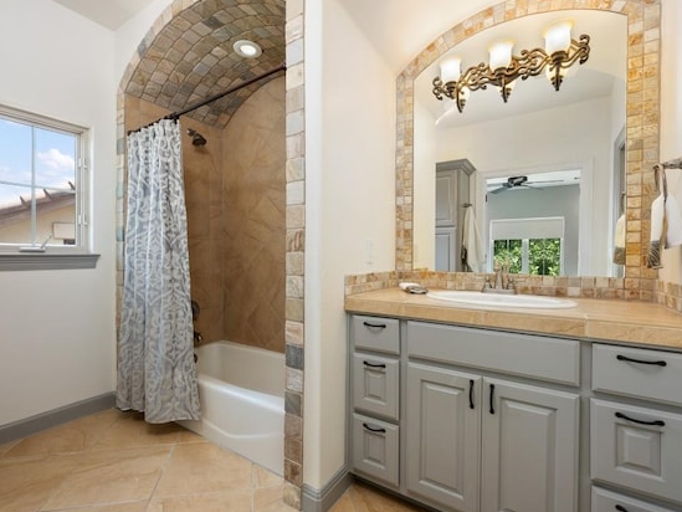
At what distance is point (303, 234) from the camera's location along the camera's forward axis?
4.98ft

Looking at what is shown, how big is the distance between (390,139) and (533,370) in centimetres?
146

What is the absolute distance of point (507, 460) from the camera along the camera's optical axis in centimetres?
134

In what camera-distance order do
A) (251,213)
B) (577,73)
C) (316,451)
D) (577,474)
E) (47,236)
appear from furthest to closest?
(251,213)
(47,236)
(577,73)
(316,451)
(577,474)

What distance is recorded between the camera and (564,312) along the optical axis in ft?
4.27

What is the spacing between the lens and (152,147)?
2121mm

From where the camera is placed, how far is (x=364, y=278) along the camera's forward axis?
184 cm

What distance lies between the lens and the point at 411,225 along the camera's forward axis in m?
2.17

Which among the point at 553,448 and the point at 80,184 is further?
the point at 80,184

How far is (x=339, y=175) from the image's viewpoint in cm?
160

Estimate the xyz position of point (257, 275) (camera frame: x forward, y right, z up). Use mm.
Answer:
(2862, -716, -162)

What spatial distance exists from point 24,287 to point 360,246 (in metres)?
2.05

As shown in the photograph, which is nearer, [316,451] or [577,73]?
[316,451]

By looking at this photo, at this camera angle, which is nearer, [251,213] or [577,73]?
[577,73]

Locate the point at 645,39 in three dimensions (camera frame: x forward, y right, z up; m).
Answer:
(1.63, 1.36, 0.97)

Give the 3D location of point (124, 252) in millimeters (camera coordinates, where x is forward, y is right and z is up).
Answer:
(2296, -1518, 23)

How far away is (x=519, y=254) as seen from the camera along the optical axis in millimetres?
1905

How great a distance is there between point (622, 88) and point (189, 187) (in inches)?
109

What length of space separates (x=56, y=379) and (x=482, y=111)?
123 inches

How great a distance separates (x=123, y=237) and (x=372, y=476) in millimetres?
2202

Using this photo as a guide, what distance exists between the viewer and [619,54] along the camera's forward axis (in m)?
1.69

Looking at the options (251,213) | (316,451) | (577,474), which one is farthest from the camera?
(251,213)

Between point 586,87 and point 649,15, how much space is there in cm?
33
